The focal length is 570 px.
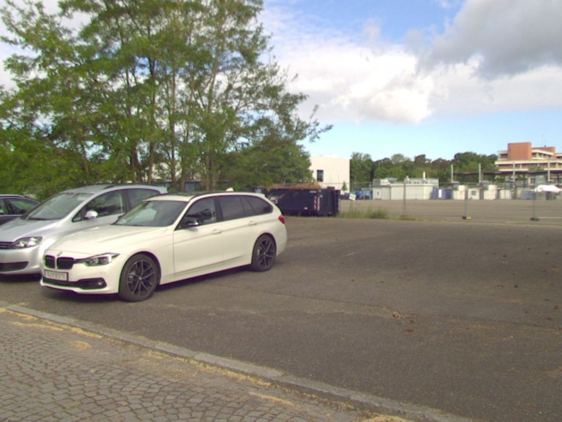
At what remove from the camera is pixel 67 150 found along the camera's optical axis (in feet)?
64.8

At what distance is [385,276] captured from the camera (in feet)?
30.9

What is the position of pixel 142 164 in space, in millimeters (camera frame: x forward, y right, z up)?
(22826, -5638, 1840)

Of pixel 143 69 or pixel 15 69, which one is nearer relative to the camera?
pixel 15 69

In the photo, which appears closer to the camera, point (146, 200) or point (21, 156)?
point (146, 200)

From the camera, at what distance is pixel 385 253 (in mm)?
12212

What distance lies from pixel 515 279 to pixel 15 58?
1592cm

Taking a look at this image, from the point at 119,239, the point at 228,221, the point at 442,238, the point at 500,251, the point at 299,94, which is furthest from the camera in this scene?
the point at 299,94

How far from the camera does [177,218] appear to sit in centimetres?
862

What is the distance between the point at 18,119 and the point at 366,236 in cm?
1112

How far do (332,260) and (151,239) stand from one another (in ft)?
14.4

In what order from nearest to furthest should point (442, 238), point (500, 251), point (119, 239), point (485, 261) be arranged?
1. point (119, 239)
2. point (485, 261)
3. point (500, 251)
4. point (442, 238)

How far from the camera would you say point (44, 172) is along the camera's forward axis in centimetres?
1597

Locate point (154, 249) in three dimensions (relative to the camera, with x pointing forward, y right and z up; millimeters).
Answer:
(8043, -1799, -520)

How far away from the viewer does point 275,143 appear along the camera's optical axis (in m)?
22.4

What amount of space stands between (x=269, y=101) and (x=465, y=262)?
13469 mm

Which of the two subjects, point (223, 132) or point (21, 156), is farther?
point (223, 132)

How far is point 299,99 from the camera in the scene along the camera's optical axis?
2227 cm

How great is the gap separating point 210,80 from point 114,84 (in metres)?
3.60

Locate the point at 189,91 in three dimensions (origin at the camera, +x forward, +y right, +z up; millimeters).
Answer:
(23902, -3952, 4966)

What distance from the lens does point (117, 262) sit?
751cm

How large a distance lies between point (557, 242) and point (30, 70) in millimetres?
15416

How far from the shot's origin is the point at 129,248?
776 centimetres
